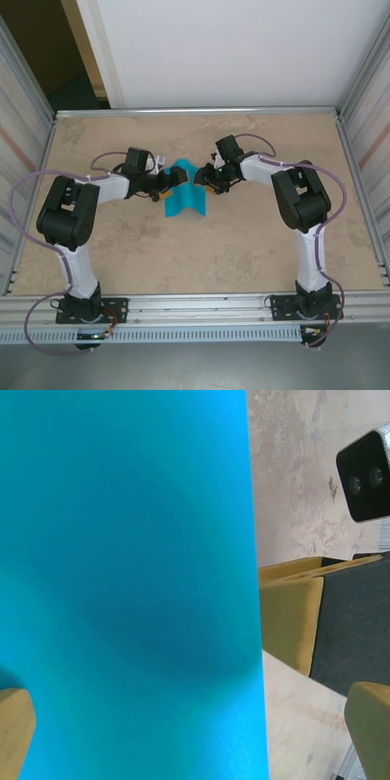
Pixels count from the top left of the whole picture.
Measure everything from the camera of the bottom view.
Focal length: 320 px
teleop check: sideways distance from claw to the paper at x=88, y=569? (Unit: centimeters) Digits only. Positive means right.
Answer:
-3.2
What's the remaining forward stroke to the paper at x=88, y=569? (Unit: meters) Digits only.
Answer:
0.027
